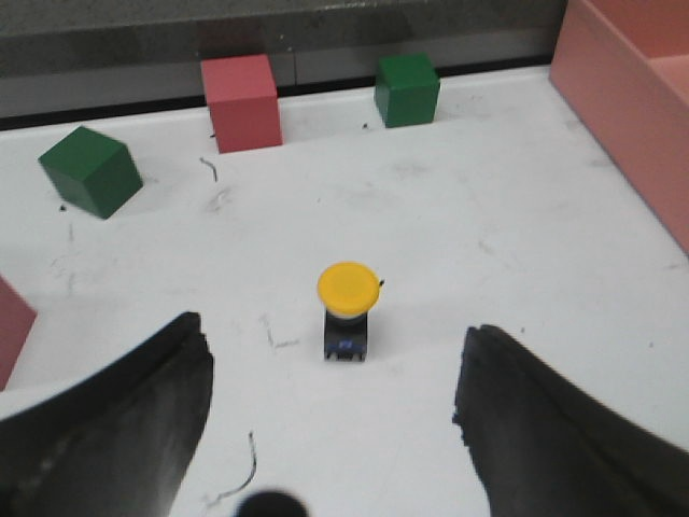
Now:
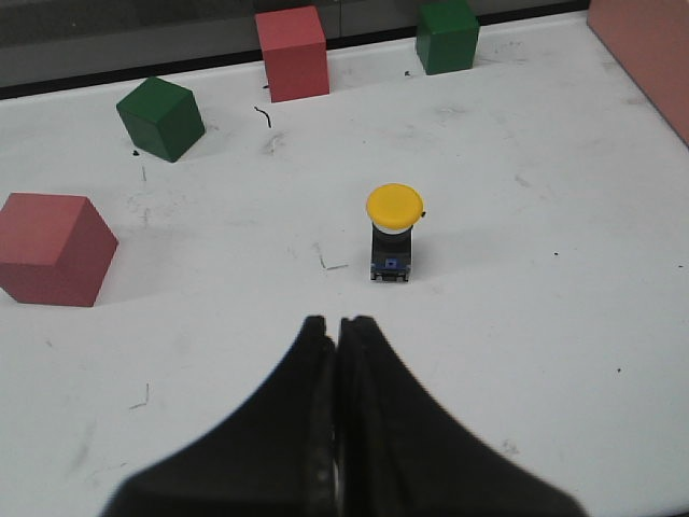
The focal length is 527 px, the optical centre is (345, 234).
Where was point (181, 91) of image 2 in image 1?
[113, 144]
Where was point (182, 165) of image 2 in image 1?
[115, 222]
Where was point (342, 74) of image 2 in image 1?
[297, 125]
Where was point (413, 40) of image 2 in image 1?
[372, 90]
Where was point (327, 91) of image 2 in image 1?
[280, 142]
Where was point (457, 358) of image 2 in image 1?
[417, 455]
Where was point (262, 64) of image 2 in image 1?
[208, 112]
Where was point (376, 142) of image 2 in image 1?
[331, 201]
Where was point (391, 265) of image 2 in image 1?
[345, 347]
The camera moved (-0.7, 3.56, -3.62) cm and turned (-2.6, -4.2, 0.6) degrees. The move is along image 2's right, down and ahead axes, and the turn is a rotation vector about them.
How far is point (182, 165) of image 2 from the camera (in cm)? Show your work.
Same point in image 1: (115, 222)
Lens distortion: small
Corrected for the turn = (115, 222) rotated by (2.6, 4.2, -0.6) degrees = (159, 201)
Disparity in y = 201 - 165 = 36 px
Pixels from centre = 201 - 234 = -33 px
Depth = (focal length * move down - pixels from centre * move ahead) / disparity = (527 * 3.56 - (-33) * (-3.62)) / 36 = (1876.12 - 119.46) / 36 = 1756.66 / 36 = 48.8 cm
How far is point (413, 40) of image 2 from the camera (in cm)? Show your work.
Same point in image 1: (372, 90)
Lens distortion: small
Corrected for the turn = (372, 90) rotated by (2.6, 4.2, -0.6) degrees = (410, 62)
Disparity in y = 62 - 40 = 22 px
Pixels from centre = 62 - 234 = -172 px
Depth = (focal length * move down - pixels from centre * move ahead) / disparity = (527 * 3.56 - (-172) * (-3.62)) / 22 = (1876.12 - 622.64) / 22 = 1253.48 / 22 = 57.0 cm
